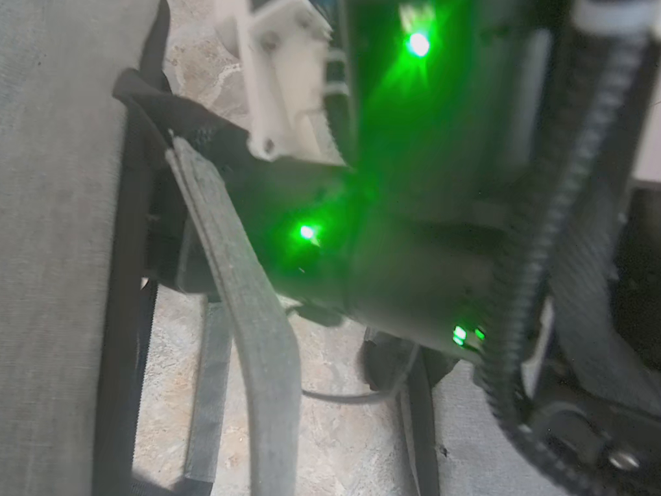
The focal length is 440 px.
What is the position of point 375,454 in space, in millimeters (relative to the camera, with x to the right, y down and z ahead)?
(31, 145, 330)

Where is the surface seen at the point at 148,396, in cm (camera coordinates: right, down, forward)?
(-10.9, 8.3, 24.4)

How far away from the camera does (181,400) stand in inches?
10.05

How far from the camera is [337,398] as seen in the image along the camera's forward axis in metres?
0.320

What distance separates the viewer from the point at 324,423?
31.2 centimetres

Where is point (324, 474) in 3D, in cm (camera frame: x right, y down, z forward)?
(-0.6, 14.7, 30.0)

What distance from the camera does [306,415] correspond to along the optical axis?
30.6 centimetres

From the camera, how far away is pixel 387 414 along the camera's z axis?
34.7 centimetres

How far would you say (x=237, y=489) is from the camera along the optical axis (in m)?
0.260

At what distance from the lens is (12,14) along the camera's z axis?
0.226 m

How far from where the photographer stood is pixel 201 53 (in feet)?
1.146

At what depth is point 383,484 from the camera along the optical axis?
12.86 inches
